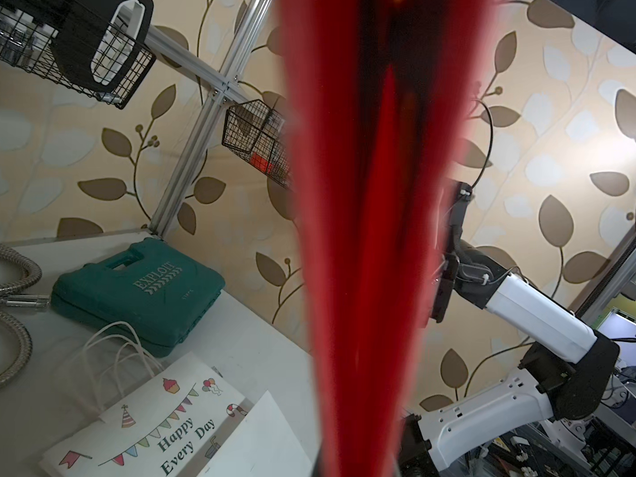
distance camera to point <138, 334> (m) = 0.509
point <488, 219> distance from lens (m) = 0.669
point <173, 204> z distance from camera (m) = 0.874
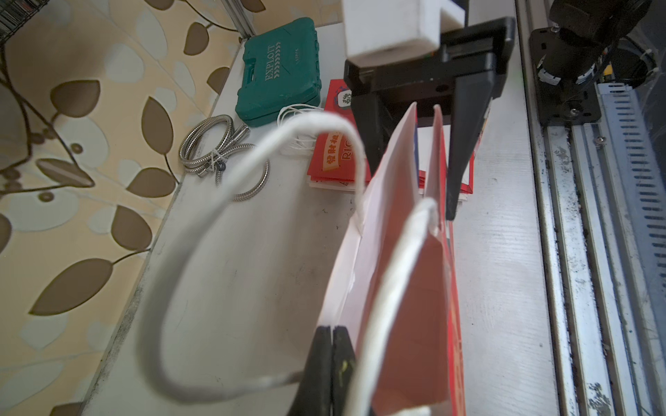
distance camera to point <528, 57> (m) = 0.415
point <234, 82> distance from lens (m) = 0.646
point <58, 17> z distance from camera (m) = 0.381
